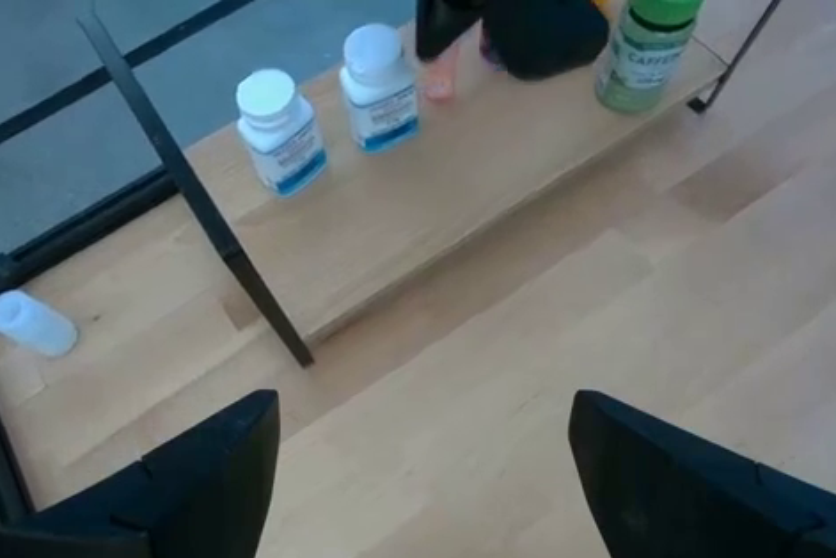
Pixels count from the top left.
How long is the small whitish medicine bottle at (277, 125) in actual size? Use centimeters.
8.6 centimeters
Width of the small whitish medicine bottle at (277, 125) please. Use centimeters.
5.1 centimeters
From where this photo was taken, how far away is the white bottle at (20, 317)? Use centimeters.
41.1 centimeters
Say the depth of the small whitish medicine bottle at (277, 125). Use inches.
14.7 inches
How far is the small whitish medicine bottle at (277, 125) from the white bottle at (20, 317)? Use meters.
0.231 meters
